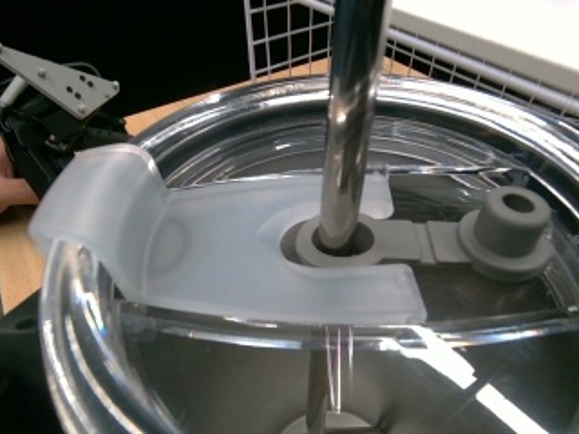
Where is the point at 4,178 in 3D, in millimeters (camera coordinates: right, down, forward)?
(-250, -34, 352)

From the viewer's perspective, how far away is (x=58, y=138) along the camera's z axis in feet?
1.090

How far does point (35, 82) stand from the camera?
0.983 ft

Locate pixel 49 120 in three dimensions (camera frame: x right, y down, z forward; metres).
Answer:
(-0.195, -0.079, 0.325)

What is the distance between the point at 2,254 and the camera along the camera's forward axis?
365mm

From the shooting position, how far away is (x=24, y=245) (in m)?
0.372

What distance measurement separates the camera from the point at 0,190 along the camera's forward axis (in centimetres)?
34.4

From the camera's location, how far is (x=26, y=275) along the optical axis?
347mm

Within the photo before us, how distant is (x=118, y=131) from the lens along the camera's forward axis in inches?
15.77

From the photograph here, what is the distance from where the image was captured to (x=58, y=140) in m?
0.336

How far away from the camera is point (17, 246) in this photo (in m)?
0.370

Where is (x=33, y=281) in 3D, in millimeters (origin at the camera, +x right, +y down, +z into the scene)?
(-220, 55, 343)
